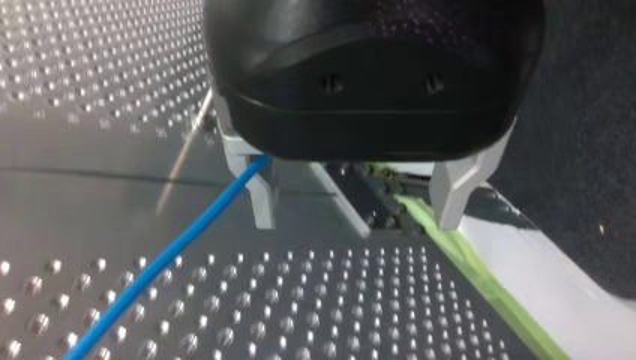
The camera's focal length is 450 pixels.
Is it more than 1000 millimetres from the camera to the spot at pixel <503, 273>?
no
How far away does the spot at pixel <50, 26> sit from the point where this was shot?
about 377 millimetres
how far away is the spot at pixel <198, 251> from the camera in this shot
about 265 millimetres
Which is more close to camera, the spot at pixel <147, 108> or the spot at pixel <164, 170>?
the spot at pixel <164, 170>
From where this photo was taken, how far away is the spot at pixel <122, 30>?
about 442 millimetres
